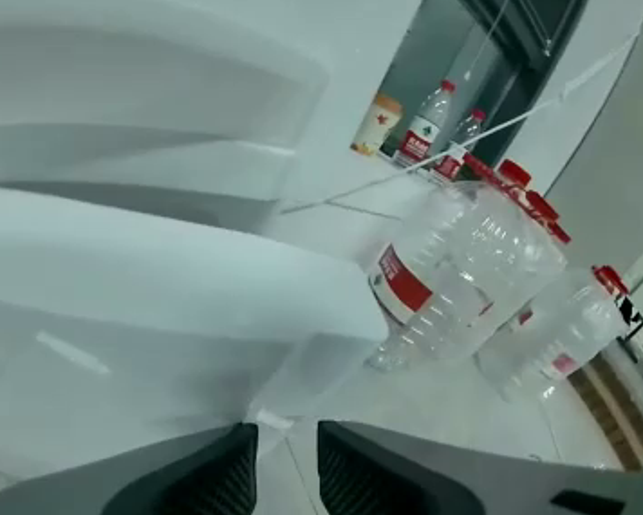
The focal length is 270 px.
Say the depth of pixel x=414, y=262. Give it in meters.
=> 0.527 m.
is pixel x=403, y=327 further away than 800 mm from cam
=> No.
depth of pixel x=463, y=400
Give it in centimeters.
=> 67.4 cm.
